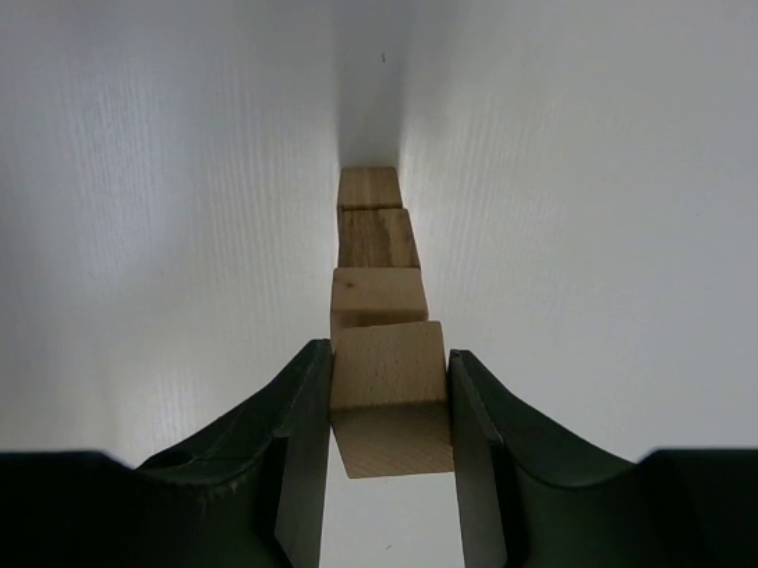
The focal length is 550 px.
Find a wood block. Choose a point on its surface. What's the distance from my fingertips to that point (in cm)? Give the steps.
Where the fingertips would meet: at (388, 358), depth ≈ 14.9 cm
Wood block: at (375, 237), depth ≈ 21.6 cm
Ahead = object depth - fingertip depth = 21.6 - 14.9 = 6.7 cm
Right of the fingertips ≈ -0.6 cm
Down from the fingertips ≈ -3.8 cm
Distance = √(ahead² + right² + down²) = √(6.7² + (-0.6)² + (-3.8)²) = 7.7 cm
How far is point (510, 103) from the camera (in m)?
0.28
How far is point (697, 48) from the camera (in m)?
0.28
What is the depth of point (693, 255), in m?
0.33
